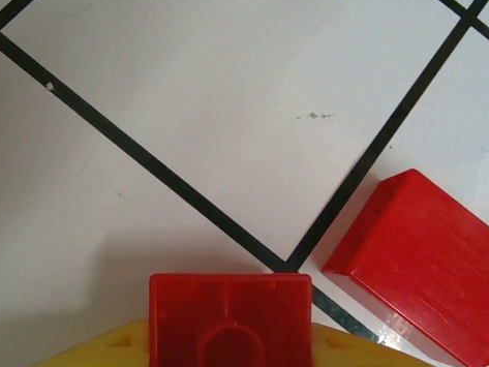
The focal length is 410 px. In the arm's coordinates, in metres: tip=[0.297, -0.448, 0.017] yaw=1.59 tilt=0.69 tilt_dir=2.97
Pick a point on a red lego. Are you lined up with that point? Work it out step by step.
Red lego: at (231, 356)
Where the gripper would land if lowered straight down: (216, 341)
Offset right in the image ≈ -0.002 m
Offset up in the image ≈ 0.002 m
Image right, in the arm's axes = (cos(yaw), sin(yaw)) = (cos(1.59), sin(1.59)) = (-0.019, 1.000)
Image up, in the arm's axes = (-sin(yaw), cos(yaw)) = (-1.000, -0.019)
Move = offset right * image right + offset up * image up = -0.002 * (-0.019, 1.000) + 0.002 * (-1.000, -0.019) = (-0.002, -0.002) m
New position = tip + move = (0.297, -0.448) + (-0.002, -0.002) = (0.295, -0.450) m
Length of the move = sqrt((-0.002)^2 + (-0.002)^2) = 0.003 m
Lined up (within 0.02 m)? 0.003 < 0.02, so yes
